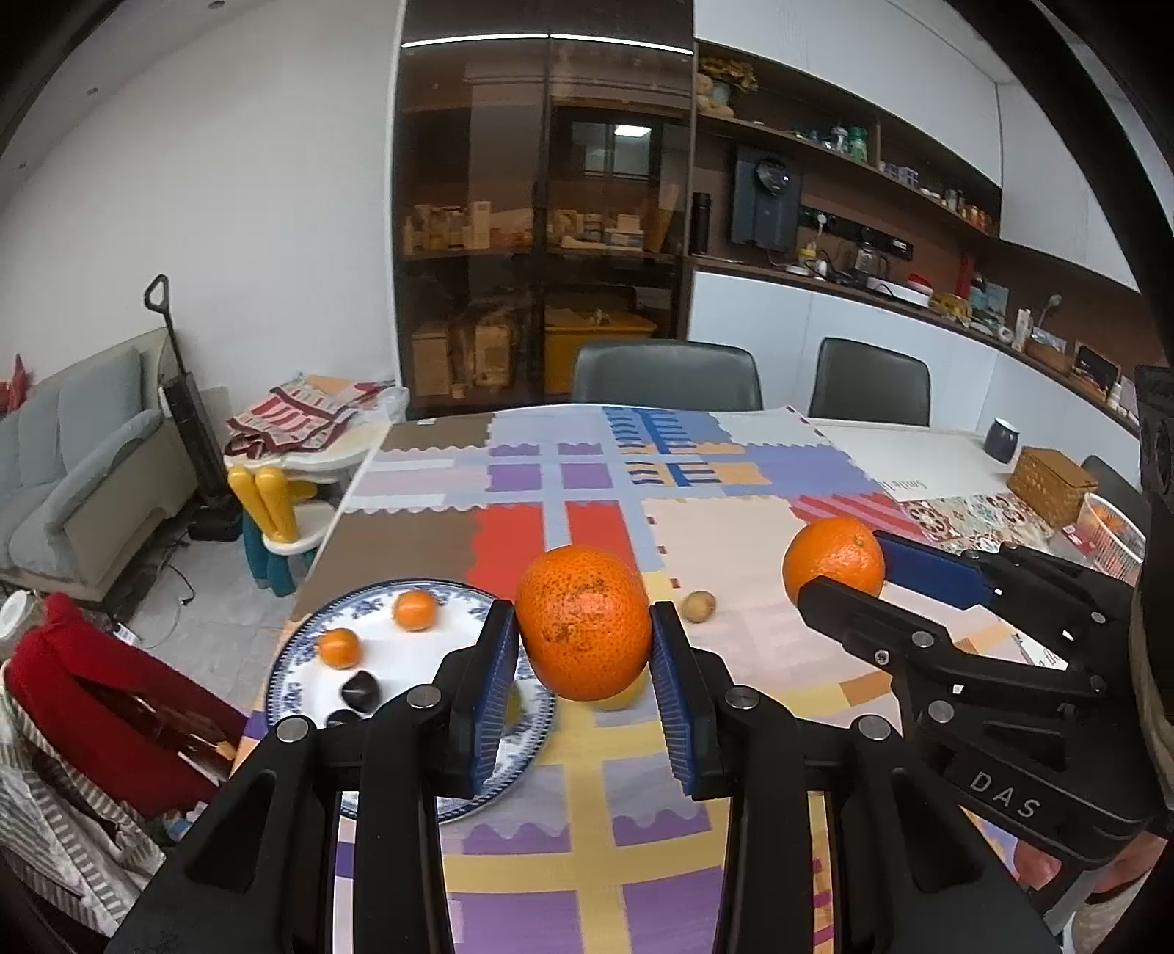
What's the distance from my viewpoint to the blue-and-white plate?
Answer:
0.309 meters.
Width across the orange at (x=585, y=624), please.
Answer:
0.033 meters.
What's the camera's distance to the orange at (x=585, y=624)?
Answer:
0.104 meters.
